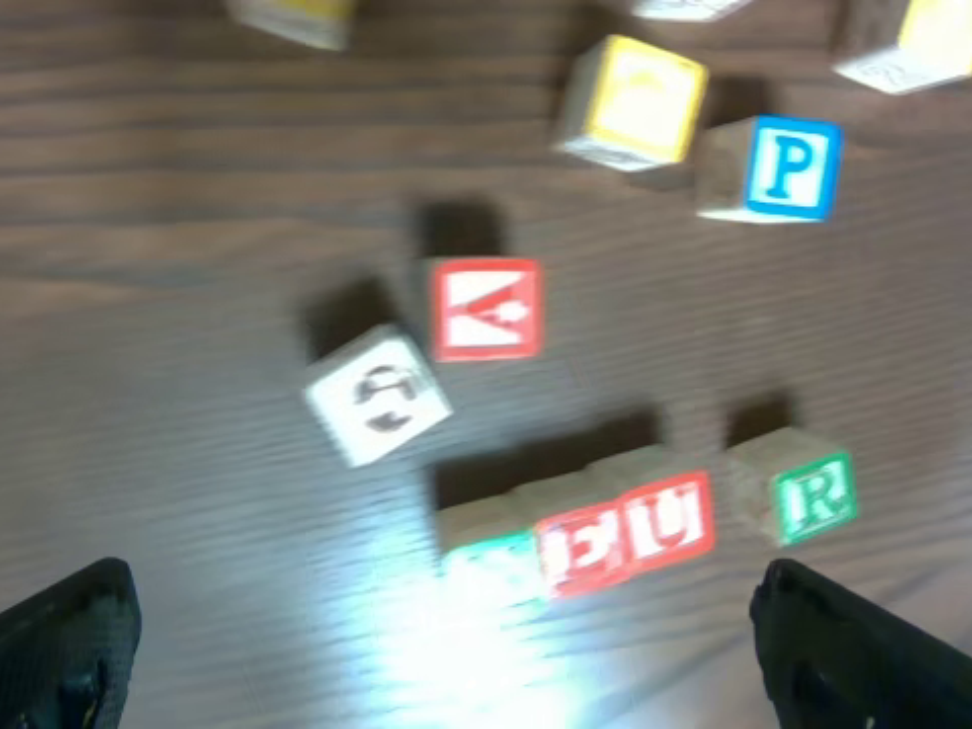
How far away along the pointing direction is the white cube at (x=375, y=395) from the gripper fingertips?
A: 3.6 cm
B: 6.0 cm
C: 2.1 cm
D: 10.2 cm
Answer: D
Determine whether the gripper is lined up with the white cube at (x=375, y=395) to a tolerance of 4 cm.
A: No
B: Yes
Answer: B
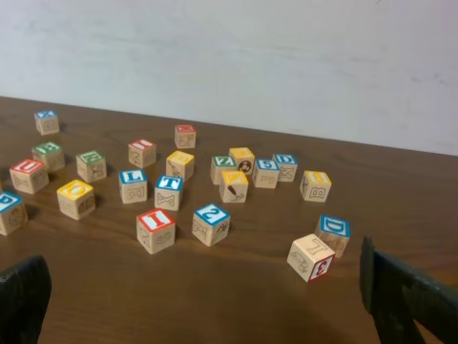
How far away along the pointing direction is the cube at (x=312, y=254) from the gripper fingertips?
A: 29.6 cm
B: 5.2 cm
C: 16.6 cm
D: 9.3 cm
Answer: C
